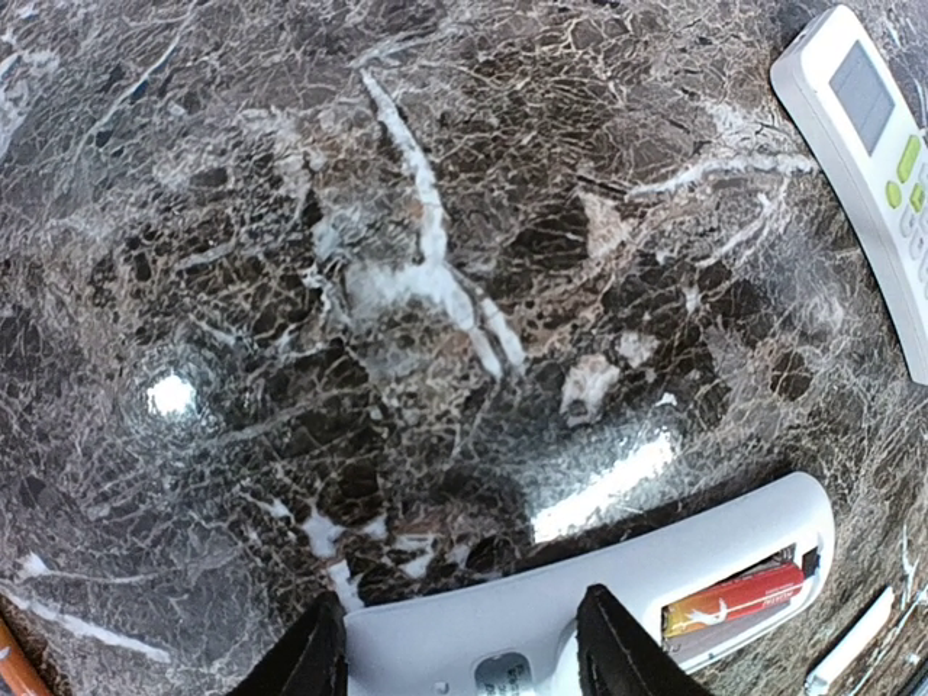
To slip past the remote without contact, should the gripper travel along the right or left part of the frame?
left
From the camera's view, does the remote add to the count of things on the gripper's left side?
no
